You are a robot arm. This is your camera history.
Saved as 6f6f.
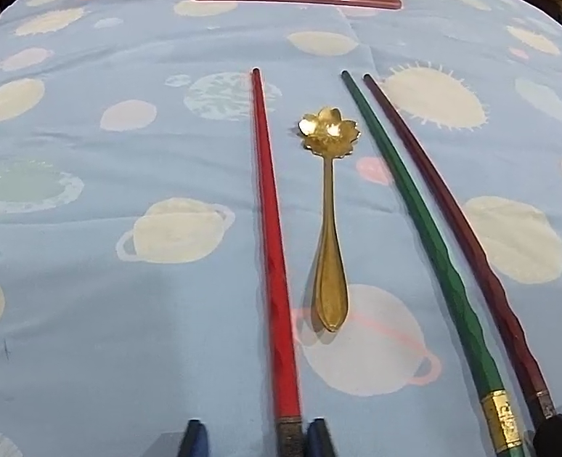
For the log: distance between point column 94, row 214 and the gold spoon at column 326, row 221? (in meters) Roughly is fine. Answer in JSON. {"answer_m": 0.09}
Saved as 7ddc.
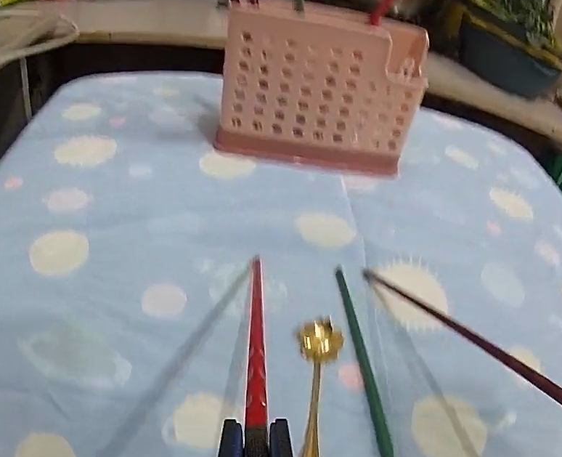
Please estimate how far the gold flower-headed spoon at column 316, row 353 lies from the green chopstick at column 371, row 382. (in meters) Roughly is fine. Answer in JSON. {"answer_m": 0.04}
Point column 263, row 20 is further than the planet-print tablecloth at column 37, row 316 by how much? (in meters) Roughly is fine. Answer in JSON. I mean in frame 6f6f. {"answer_m": 0.17}
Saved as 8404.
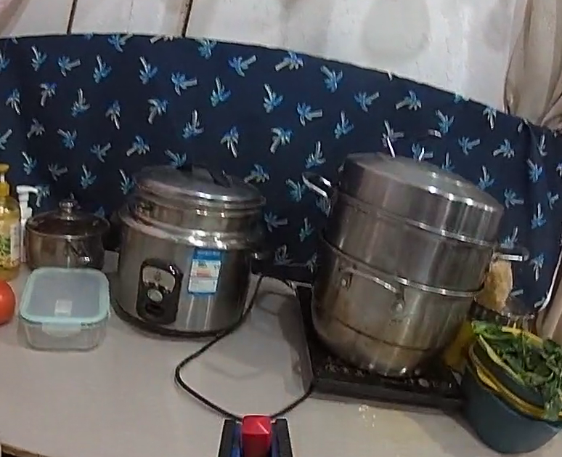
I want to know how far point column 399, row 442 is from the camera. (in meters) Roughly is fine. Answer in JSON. {"answer_m": 0.59}
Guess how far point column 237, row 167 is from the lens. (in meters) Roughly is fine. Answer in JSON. {"answer_m": 0.95}
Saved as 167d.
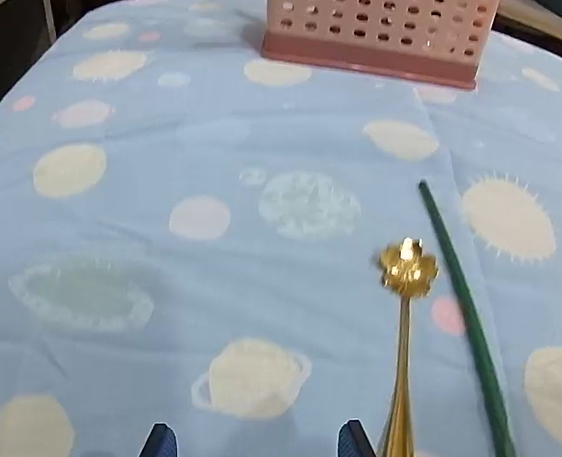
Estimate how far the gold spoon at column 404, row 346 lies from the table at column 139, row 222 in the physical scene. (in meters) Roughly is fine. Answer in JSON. {"answer_m": 0.14}
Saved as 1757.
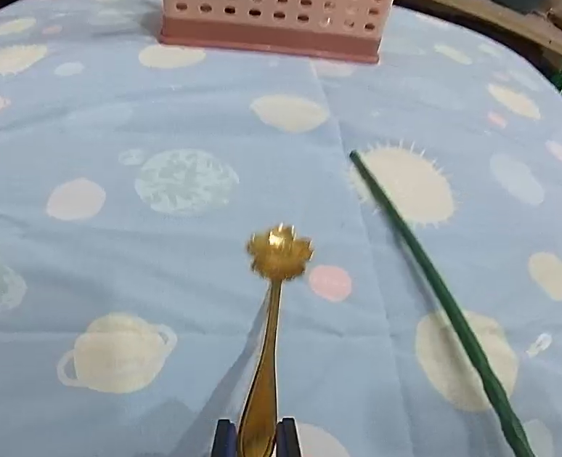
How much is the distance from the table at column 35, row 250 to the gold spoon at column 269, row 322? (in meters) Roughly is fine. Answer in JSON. {"answer_m": 0.11}
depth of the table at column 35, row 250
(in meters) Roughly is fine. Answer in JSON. {"answer_m": 0.18}
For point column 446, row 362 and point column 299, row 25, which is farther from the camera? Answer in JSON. {"answer": "point column 299, row 25"}
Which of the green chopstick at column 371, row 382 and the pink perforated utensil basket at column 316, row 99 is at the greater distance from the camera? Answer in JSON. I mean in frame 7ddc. {"answer": "pink perforated utensil basket"}
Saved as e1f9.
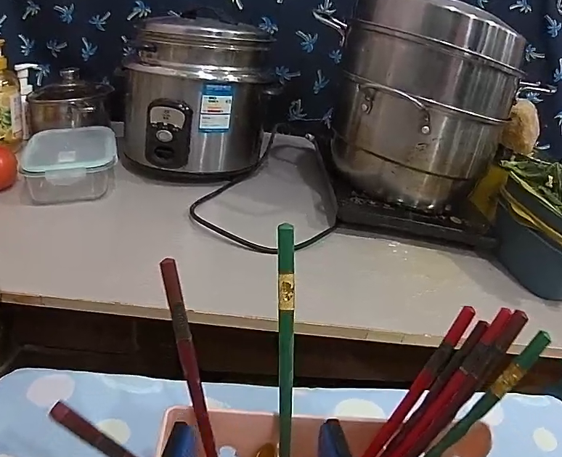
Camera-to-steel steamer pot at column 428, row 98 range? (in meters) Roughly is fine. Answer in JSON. {"answer_m": 0.57}
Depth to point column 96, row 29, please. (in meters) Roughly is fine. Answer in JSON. {"answer_m": 0.86}
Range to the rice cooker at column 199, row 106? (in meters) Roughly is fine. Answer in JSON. {"answer_m": 0.64}
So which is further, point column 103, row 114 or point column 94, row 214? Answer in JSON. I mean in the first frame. {"answer": "point column 103, row 114"}
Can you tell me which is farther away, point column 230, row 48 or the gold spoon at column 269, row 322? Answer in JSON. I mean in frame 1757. {"answer": "point column 230, row 48"}
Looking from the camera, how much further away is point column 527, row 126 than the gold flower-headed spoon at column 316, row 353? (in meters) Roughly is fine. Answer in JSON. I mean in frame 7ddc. {"answer_m": 0.51}
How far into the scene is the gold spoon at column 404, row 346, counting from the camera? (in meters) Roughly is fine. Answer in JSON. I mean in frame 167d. {"answer_m": 0.18}
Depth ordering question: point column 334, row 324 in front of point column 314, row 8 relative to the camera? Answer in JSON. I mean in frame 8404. {"answer": true}
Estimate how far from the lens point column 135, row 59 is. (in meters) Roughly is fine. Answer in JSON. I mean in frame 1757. {"answer_m": 0.31}
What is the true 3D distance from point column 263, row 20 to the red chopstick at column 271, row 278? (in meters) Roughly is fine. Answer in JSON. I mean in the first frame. {"answer_m": 0.24}
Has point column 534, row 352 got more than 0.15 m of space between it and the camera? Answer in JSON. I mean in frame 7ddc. {"answer": true}
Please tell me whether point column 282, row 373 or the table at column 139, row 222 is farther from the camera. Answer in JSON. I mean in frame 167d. {"answer": "table at column 139, row 222"}
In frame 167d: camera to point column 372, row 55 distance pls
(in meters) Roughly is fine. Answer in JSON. {"answer_m": 0.34}
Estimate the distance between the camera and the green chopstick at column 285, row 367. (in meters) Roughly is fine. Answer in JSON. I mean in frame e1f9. {"answer_m": 0.20}
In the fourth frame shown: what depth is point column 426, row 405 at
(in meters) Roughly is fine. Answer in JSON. {"answer_m": 0.16}
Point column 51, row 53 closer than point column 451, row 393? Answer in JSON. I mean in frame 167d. {"answer": false}
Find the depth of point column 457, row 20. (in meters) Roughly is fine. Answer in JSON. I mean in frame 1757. {"answer_m": 0.62}
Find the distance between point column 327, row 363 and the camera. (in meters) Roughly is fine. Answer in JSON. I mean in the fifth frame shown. {"answer_m": 0.17}
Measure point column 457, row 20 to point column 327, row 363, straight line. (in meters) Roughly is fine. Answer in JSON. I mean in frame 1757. {"answer_m": 0.65}
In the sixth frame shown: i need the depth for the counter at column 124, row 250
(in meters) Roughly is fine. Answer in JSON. {"answer_m": 0.52}
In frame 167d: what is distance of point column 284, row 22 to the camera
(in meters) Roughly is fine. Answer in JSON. {"answer_m": 0.33}
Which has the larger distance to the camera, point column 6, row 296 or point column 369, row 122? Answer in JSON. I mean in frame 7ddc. {"answer": "point column 369, row 122"}
